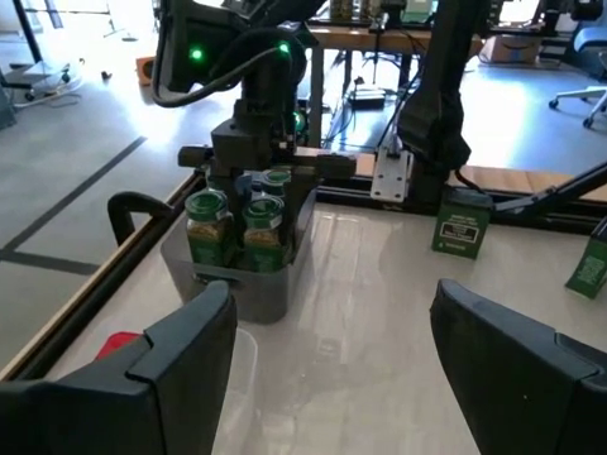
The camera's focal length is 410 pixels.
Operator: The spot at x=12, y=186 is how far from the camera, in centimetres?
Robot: About 227 cm
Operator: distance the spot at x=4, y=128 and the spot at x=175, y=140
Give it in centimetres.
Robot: About 141 cm
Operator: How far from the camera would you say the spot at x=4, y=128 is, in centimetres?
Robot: About 298 cm
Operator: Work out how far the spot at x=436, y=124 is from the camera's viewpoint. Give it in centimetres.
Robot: About 52 cm
